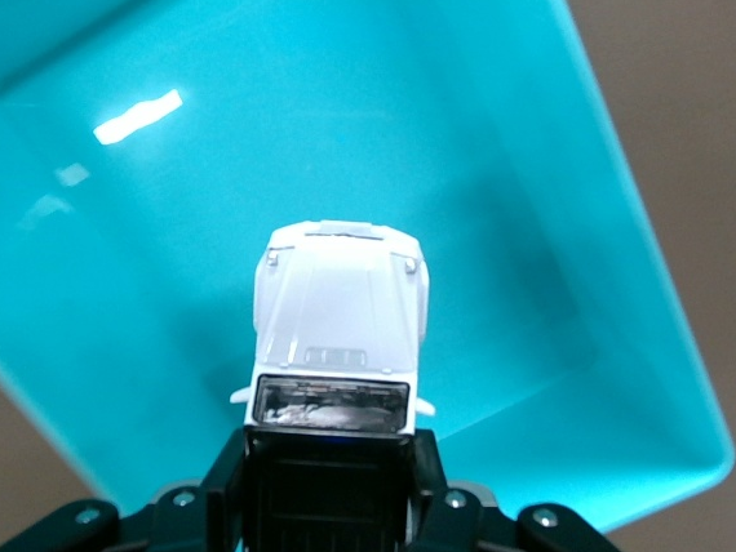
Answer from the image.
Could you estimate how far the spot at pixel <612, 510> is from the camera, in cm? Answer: about 22 cm
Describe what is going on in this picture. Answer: A black gripper at the bottom of the view is at a toy car with a white bonnet, seen from above. Behind the car is a glossy bright blue plastic bin, which looks otherwise empty. A plain brown surface shows around the outside of the bin.
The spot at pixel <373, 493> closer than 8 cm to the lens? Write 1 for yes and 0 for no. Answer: 0
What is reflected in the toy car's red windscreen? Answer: The windscreen is dark, not red.
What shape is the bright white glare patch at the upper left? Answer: A slanted, elongated strip
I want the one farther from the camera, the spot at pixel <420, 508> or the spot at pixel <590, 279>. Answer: the spot at pixel <590, 279>
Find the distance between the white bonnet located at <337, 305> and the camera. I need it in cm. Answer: about 14 cm
